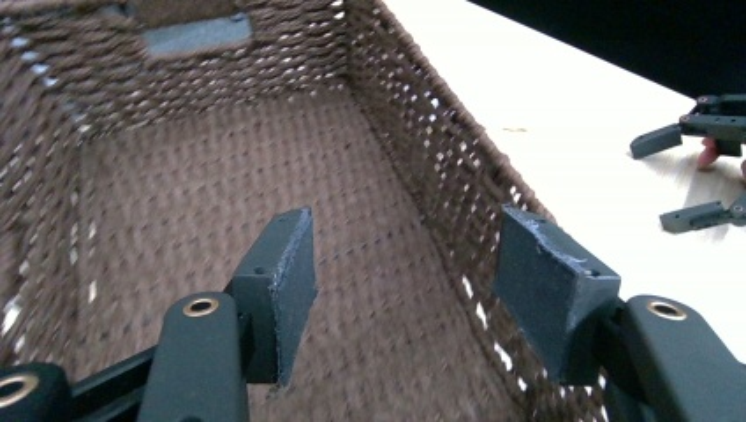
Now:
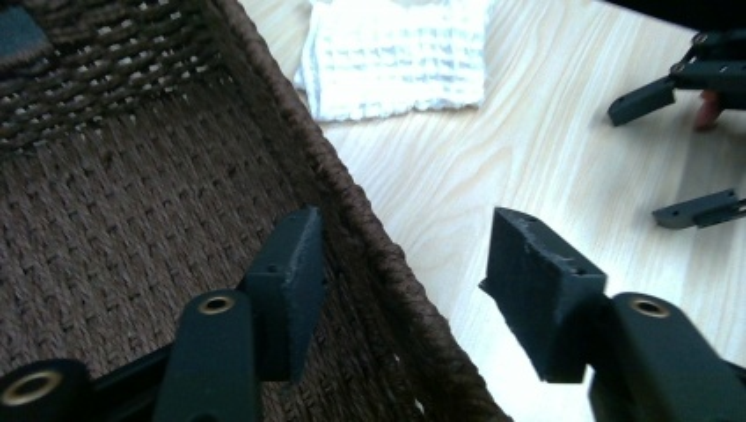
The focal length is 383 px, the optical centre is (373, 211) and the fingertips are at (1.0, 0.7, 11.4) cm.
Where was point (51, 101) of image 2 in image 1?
[233, 79]
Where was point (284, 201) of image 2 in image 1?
[383, 171]
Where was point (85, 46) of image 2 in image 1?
[269, 45]
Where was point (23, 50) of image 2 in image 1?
[235, 40]
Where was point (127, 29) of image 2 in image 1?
[297, 38]
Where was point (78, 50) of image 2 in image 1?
[264, 46]
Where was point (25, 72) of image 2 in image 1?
[228, 56]
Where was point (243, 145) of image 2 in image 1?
[355, 130]
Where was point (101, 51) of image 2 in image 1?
[276, 50]
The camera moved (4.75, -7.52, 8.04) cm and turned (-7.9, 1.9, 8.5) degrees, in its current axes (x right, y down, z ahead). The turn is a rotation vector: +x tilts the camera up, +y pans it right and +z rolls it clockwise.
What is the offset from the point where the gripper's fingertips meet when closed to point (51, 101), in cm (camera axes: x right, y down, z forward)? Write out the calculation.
Same point in image 1: (233, 79)
Lens distortion: small
Corrected for the turn = (233, 79) rotated by (7.9, -1.9, -8.5) degrees = (187, 40)
Parallax in x = 187 - 51 = 136 px
Pixels from centre = 187 - 373 = -186 px
Depth = (focal length * move right - pixels from centre * move ahead) / parallax = (383 * 4.75 - (-186) * 8.04) / 136 = (1819.25 - (-1495.44)) / 136 = 3314.69 / 136 = 24.4 cm
Right of the camera: about -20.7 cm
Down from the camera: about -7.1 cm
Offset = (right, down, depth) - fingertips = (-20.7, -7.1, 24.4) - (1.0, 0.7, 11.4) = (-21.7, -7.8, 13.0) cm
Between the fingers? no
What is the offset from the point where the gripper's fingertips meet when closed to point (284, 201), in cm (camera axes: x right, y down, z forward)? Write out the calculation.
Same point in image 1: (383, 171)
Lens distortion: small
Corrected for the turn = (383, 171) rotated by (7.9, -1.9, -8.5) degrees = (360, 117)
Parallax in y = 117 - 201 = -84 px
Pixels from centre = 117 - 211 = -94 px
Depth = (focal length * move down - pixels from centre * move ahead) / parallax = (383 * (-7.52) - (-94) * 8.04) / (-84) = (-2880.16 - (-755.76)) / (-84) = -2124.4 / (-84) = 25.3 cm
Right of the camera = (x - centre x) * depth / focal length = (284 - 373) * 25.3 / 383 = -5.9 cm
Down from the camera = (y - centre y) * depth / focal length = (201 - 211) * 25.3 / 383 = -0.7 cm
Offset = (right, down, depth) - fingertips = (-5.9, -0.7, 25.3) - (1.0, 0.7, 11.4) = (-6.9, -1.4, 13.9) cm
Between the fingers? no
